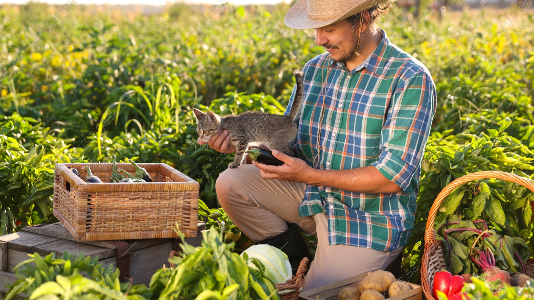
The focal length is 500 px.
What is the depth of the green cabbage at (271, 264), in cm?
236.5
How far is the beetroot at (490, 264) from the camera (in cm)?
254.3
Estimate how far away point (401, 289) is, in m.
2.482
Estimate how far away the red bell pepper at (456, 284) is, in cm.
233.4
